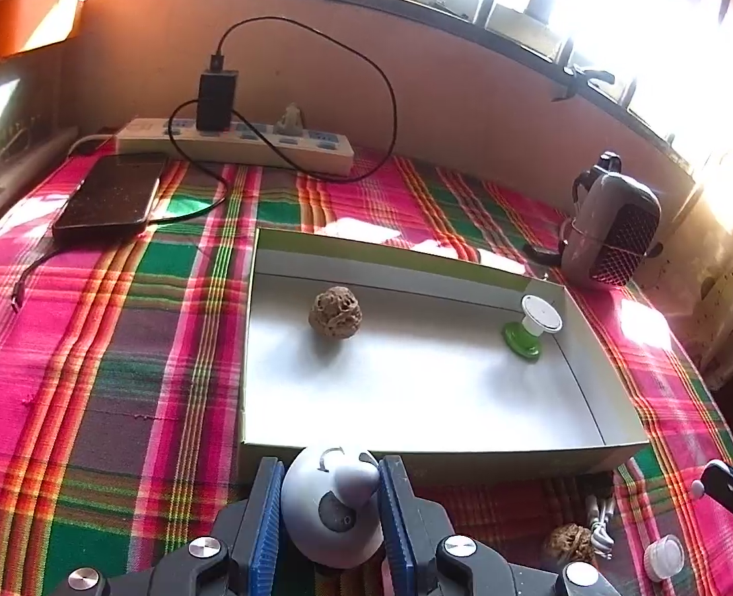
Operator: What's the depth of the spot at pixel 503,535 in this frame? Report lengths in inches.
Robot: 6.6 inches
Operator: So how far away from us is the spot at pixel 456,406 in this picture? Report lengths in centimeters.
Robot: 22.3 centimeters
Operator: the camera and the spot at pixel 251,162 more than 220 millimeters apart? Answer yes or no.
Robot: yes
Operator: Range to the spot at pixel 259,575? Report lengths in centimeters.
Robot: 6.4 centimeters
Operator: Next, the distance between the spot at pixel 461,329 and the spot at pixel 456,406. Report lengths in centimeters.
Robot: 6.8 centimeters
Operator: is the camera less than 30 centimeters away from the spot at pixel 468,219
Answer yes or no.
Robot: no
